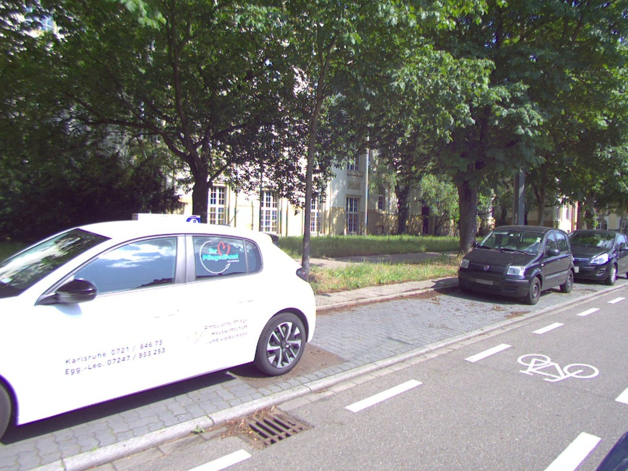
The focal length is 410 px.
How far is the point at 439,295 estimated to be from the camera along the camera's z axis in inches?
340

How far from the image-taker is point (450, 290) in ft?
29.9

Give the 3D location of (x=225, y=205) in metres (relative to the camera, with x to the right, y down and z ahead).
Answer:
(-5.89, -1.96, 27.47)

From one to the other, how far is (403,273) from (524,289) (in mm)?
3130

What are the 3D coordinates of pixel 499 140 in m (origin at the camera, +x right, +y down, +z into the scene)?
(6.98, -3.44, 15.45)

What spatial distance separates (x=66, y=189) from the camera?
51.6 feet

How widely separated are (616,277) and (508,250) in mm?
5112

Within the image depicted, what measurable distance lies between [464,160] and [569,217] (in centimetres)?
5029

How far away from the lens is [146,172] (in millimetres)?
19895

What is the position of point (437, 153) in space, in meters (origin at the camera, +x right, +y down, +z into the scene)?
(5.16, -3.32, 17.18)

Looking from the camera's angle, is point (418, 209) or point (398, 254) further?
point (418, 209)

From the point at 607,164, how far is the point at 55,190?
21.4 metres

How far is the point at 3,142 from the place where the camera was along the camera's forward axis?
11.3 meters

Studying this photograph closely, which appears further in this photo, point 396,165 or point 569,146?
point 569,146

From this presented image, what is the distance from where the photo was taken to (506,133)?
13.4 meters

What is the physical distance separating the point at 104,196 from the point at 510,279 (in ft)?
51.9

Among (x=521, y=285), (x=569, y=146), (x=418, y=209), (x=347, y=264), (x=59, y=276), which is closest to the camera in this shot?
(x=59, y=276)

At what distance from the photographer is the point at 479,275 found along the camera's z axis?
8431 mm

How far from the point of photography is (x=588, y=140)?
18.3 m

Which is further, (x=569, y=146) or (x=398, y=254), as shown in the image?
(x=569, y=146)

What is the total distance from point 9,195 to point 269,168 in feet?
33.0

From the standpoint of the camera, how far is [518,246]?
997cm

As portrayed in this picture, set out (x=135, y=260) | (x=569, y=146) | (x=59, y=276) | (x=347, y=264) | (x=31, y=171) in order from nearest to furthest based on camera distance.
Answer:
(x=59, y=276) → (x=135, y=260) → (x=347, y=264) → (x=31, y=171) → (x=569, y=146)
